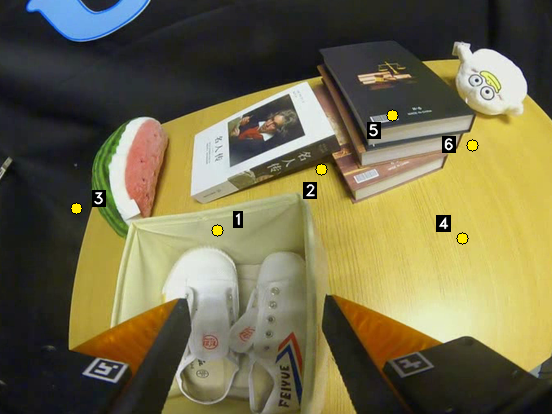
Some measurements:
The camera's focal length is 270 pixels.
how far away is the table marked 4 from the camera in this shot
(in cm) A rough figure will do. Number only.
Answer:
31
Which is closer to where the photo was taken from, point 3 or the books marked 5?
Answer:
books marked 5
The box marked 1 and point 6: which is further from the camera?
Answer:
point 6
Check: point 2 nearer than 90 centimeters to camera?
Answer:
Yes.
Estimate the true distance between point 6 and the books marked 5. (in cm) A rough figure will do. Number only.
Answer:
22
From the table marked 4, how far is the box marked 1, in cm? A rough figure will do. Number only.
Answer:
33
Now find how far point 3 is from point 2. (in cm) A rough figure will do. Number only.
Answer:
105
